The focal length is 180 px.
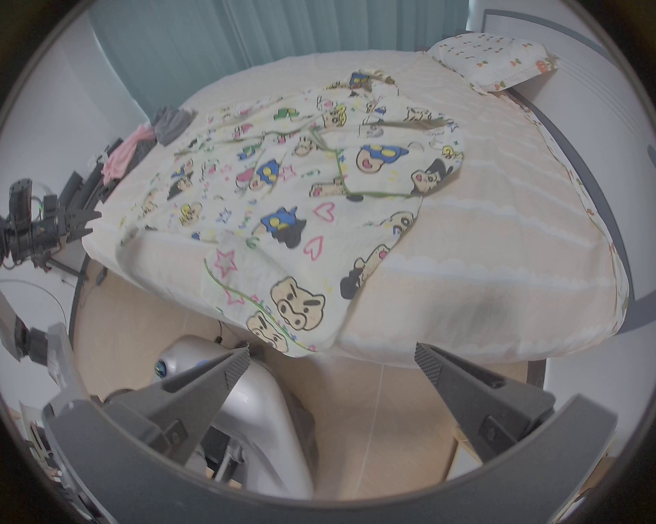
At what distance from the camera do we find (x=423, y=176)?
0.560 feet

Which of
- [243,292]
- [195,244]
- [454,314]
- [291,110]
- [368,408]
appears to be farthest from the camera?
[368,408]

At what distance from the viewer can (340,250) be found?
159 mm

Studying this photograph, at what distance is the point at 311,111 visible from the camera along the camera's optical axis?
249 millimetres

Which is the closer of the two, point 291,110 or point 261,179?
point 261,179

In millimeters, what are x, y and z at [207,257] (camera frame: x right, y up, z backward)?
(-131, 5, -170)

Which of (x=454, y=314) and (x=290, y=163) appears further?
(x=290, y=163)

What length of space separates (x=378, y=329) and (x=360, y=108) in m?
0.310

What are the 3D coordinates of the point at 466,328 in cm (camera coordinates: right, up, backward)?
(12.2, -5.8, -12.6)

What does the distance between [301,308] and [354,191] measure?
127 millimetres

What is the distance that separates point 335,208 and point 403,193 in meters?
0.076

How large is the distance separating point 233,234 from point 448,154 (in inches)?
11.06

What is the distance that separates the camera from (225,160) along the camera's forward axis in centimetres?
24.2

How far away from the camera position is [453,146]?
0.187 meters

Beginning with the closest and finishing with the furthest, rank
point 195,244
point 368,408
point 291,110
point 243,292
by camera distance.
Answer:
1. point 243,292
2. point 195,244
3. point 291,110
4. point 368,408

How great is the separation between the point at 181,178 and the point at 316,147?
273mm

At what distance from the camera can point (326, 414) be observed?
1.255 ft

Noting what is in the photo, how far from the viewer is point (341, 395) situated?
1.301ft

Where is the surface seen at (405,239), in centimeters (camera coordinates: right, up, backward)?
(7.4, 2.1, -15.9)

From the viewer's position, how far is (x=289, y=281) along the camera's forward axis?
152 mm

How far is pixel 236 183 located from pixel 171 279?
0.545 feet

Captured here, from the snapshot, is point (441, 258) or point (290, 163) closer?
point (441, 258)

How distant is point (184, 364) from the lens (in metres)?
0.322
